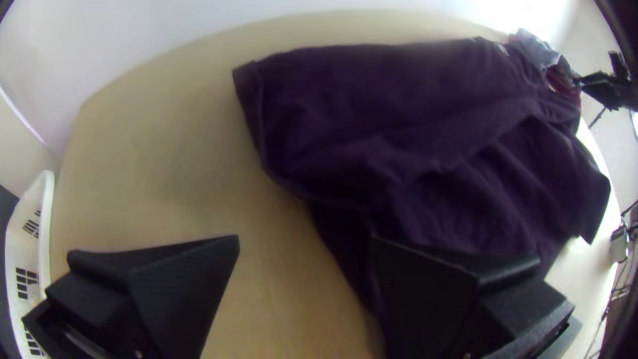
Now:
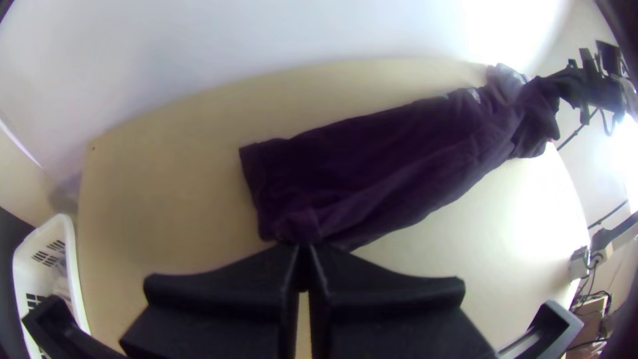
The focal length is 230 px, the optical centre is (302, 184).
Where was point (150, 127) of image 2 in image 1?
[143, 75]
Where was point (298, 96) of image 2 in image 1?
[307, 32]
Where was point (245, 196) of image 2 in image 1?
[234, 123]
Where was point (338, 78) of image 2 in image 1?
[352, 21]
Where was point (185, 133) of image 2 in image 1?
[177, 73]
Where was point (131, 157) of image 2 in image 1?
[118, 104]
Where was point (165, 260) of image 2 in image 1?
[128, 206]
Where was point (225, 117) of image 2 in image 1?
[223, 54]
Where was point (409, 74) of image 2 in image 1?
[430, 25]
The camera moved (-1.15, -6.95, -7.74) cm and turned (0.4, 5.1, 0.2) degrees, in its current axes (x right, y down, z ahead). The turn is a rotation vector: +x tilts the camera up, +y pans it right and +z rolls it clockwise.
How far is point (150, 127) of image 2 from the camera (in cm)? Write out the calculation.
In image 1: (143, 75)
Lens distortion: too large to triangulate
Depth by eye ≈ 31.6 cm
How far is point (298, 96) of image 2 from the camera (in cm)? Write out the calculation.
In image 1: (307, 32)
Lens distortion: too large to triangulate
Depth by eye ≈ 35.3 cm
